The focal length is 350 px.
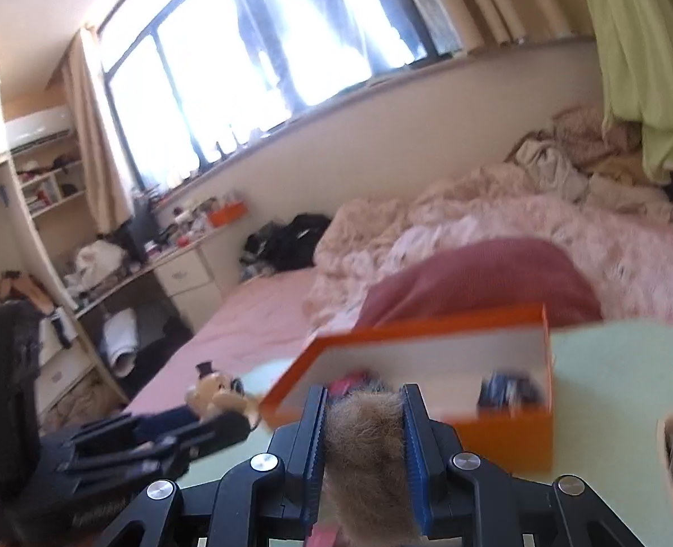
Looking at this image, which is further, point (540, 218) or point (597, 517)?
point (540, 218)

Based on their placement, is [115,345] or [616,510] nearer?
[616,510]

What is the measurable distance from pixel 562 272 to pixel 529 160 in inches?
32.09

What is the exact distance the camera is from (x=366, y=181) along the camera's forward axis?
142.8 centimetres

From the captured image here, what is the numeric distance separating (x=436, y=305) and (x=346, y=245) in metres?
0.851

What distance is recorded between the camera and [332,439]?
0.096m

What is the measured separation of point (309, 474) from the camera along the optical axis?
0.070 metres

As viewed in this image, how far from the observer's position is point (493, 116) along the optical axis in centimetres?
110.6

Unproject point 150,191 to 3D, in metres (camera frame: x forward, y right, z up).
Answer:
(2.035, -1.238, 0.567)

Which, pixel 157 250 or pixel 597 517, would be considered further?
pixel 157 250

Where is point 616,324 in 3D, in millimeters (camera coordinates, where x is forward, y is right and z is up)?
(273, 292, -46)

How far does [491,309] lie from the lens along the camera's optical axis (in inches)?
14.38

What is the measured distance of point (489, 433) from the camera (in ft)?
0.588

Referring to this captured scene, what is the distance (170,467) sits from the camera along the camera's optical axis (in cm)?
12.3

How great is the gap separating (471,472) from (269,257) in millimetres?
1509

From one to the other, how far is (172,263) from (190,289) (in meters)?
0.156

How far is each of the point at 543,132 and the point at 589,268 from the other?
2.299 ft

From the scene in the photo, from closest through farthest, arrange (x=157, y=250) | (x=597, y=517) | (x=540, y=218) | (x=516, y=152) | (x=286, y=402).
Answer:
(x=597, y=517) → (x=286, y=402) → (x=540, y=218) → (x=516, y=152) → (x=157, y=250)

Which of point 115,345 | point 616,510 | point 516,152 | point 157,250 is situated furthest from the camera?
point 157,250

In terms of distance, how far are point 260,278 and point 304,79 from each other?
952mm

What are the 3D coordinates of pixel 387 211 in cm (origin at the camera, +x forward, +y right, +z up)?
(129.8, 19.0, 23.7)

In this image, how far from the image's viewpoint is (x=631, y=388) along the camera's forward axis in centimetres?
19.7

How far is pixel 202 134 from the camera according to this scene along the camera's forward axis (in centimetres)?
175.8
